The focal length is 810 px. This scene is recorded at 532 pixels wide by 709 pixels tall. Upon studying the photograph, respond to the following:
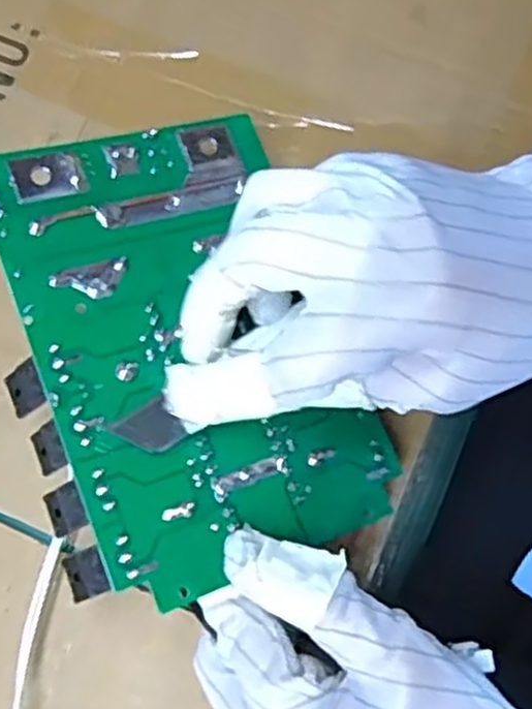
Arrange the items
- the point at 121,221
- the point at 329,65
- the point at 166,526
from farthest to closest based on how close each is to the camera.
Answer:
1. the point at 329,65
2. the point at 121,221
3. the point at 166,526

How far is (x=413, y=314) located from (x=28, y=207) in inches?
5.54

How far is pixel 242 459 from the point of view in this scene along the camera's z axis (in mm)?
278

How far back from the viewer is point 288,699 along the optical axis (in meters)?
0.248

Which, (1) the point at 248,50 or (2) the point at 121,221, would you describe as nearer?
(2) the point at 121,221

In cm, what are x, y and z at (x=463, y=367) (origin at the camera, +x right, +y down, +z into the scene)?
(6.0, 0.4, 24.8)

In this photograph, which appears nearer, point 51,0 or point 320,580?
point 320,580

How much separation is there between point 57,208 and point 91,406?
72mm

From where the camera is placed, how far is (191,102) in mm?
361

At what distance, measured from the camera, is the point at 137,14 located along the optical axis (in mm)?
367

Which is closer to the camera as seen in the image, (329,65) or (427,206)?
(427,206)

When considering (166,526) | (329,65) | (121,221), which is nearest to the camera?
(166,526)

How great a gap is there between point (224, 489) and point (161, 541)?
1.08 inches

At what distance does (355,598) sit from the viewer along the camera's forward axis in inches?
10.15

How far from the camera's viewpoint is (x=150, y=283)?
11.32 inches

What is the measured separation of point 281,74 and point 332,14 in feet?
0.122

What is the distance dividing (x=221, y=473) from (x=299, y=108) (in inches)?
6.89

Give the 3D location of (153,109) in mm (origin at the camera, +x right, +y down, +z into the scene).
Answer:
(-51, -110, 360)

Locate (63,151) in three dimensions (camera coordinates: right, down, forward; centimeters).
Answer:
(-7.4, -7.4, 29.3)

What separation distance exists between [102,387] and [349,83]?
0.601 feet

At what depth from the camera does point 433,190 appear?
246mm

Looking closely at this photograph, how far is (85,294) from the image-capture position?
0.912 ft

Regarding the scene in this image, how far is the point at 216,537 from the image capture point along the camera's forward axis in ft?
0.871
